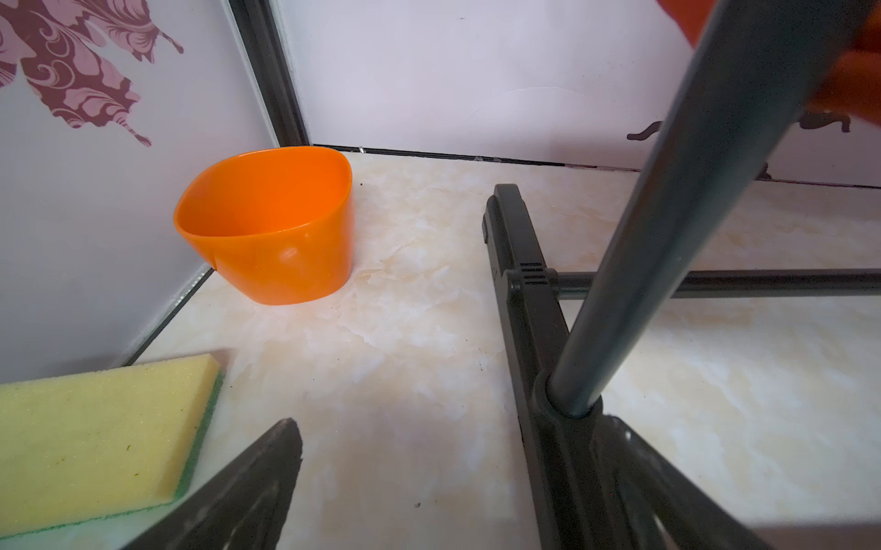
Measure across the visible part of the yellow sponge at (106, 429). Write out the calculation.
Actual span ≈ 7.6 cm
Endpoints: (98, 371), (119, 512)
Apparent span = √((119 - 98)² + (512 - 371)²) = 143 px
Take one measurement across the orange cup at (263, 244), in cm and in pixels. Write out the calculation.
Actual span ≈ 12.2 cm
Endpoints: (261, 151), (265, 304)
Apparent span = √((265 - 261)² + (304 - 151)²) = 153 px
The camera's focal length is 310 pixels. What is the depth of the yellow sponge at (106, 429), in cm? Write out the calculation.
Distance = focal length · actual span / apparent span = 310 · 7.6 / 143 = 16.5 cm
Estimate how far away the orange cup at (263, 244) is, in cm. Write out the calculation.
Distance = focal length · actual span / apparent span = 310 · 12.2 / 153 = 24.7 cm
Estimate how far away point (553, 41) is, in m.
0.36
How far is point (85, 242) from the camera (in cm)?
22.8
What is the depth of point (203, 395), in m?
0.17
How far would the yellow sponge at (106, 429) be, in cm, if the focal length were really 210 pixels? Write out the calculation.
Distance = focal length · actual span / apparent span = 210 · 7.6 / 143 = 11.2 cm
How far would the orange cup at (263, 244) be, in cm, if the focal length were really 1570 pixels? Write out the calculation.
Distance = focal length · actual span / apparent span = 1570 · 12.2 / 153 = 125.2 cm
